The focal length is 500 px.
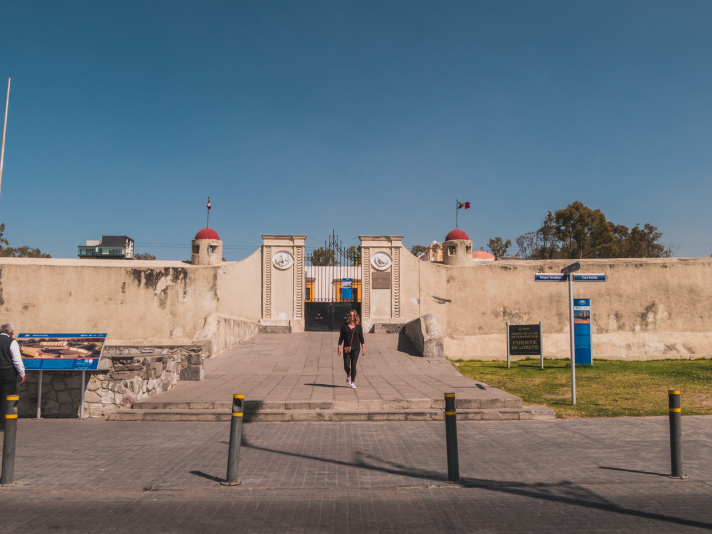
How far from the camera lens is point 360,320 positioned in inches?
762

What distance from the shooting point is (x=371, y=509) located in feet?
14.6

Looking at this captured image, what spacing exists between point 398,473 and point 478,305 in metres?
14.4

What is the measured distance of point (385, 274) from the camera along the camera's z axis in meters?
19.5

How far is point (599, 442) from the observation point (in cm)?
674

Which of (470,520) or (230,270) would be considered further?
(230,270)

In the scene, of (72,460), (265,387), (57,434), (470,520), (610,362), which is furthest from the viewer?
(610,362)

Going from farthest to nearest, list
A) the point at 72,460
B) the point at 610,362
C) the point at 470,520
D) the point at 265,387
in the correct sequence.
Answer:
1. the point at 610,362
2. the point at 265,387
3. the point at 72,460
4. the point at 470,520

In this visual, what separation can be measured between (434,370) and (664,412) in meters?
5.47

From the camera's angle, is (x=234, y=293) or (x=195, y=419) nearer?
(x=195, y=419)

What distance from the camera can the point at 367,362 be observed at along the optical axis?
46.2ft

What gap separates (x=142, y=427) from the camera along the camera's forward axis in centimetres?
765

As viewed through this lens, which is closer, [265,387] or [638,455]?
[638,455]

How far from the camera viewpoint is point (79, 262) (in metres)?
18.8

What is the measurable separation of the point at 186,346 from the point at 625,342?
15.7m

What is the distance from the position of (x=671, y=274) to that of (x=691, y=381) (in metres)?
8.12

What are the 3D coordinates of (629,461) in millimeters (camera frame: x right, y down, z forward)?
(3227, 2298, 5883)

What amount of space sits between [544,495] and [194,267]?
15960 mm

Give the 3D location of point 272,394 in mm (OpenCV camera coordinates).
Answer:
(-1554, 2381, 9218)

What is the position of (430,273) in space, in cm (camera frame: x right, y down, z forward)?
(293, 27, 1947)

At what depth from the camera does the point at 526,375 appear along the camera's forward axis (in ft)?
44.4

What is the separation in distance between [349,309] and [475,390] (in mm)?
10529

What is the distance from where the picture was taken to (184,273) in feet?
60.8
